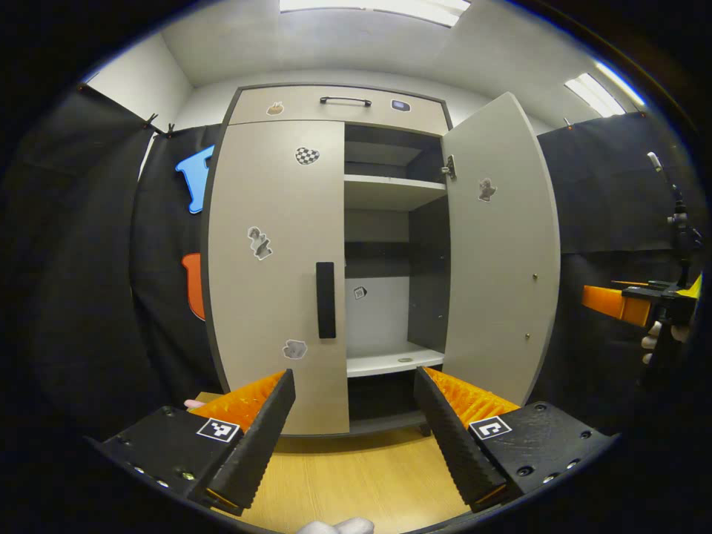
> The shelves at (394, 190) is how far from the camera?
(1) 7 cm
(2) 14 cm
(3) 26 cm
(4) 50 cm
(4)
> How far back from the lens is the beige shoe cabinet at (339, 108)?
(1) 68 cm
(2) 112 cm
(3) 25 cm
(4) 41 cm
(4)
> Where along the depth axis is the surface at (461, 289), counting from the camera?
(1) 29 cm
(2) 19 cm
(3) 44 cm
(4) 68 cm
(3)
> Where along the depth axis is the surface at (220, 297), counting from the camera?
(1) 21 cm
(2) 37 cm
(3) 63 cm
(2)
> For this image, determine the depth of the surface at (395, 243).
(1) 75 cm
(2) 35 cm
(1)
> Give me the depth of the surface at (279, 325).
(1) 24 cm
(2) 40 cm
(2)
